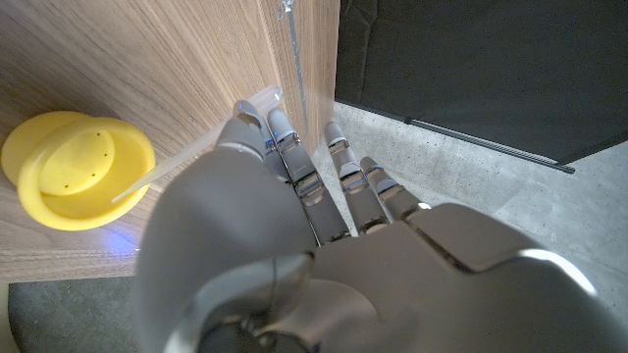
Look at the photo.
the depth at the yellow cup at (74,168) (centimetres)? Around 18.5 centimetres.
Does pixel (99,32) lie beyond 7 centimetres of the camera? Yes.
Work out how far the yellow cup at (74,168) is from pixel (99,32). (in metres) Around 0.104 metres.
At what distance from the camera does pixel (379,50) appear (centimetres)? Around 69.9 centimetres.
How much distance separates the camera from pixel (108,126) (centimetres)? Around 16.4 centimetres.
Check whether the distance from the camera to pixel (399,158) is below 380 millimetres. No.
